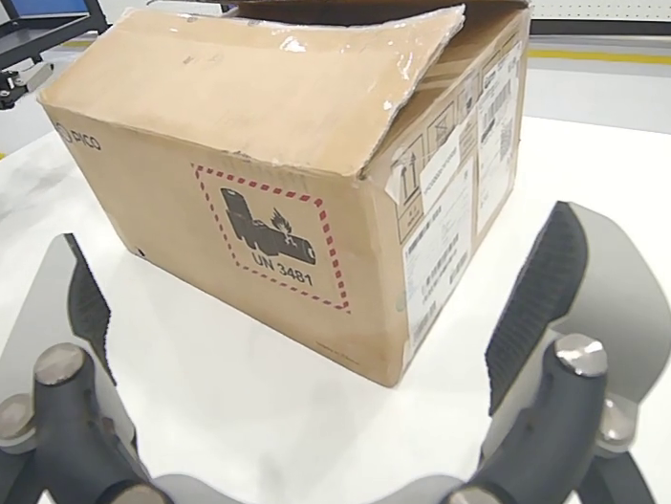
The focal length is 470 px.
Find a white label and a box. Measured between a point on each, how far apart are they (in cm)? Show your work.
White label: pixel (438, 249), depth: about 29.9 cm
Box: pixel (314, 161), depth: about 20.9 cm
Difference across the image: about 9.2 cm
Depth difference = 29.9 - 20.9 = 9.0 cm
Straight-line distance = sqrt(difference across the image^2 + depth difference^2) = sqrt(9.2^2 + 9.0^2) = 12.9 cm
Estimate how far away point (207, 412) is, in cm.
31.0
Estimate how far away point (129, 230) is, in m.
0.408
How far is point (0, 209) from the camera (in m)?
0.580
